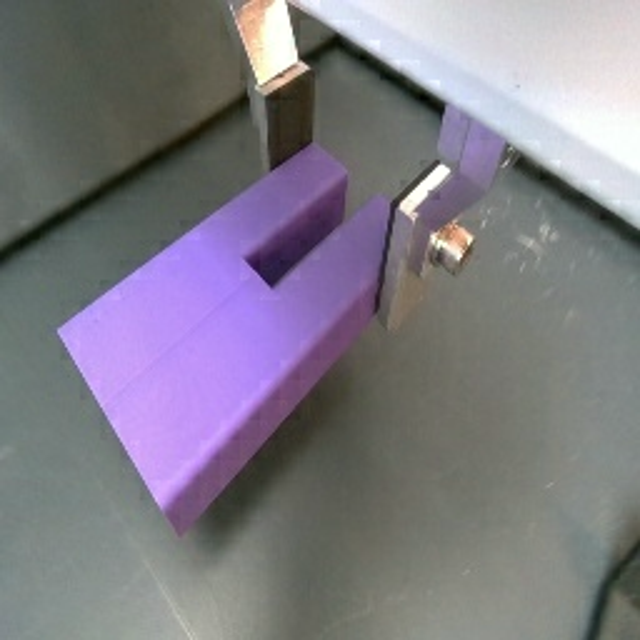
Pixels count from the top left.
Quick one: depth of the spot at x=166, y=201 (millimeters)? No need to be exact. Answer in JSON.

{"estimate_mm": 209}

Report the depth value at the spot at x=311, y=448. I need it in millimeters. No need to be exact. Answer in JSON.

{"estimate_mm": 151}

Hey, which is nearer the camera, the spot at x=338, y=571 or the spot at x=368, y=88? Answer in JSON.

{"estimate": "spot at x=338, y=571"}

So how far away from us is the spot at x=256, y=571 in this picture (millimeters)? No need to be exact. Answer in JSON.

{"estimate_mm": 131}

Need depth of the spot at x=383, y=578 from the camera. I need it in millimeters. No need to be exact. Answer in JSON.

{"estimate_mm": 132}

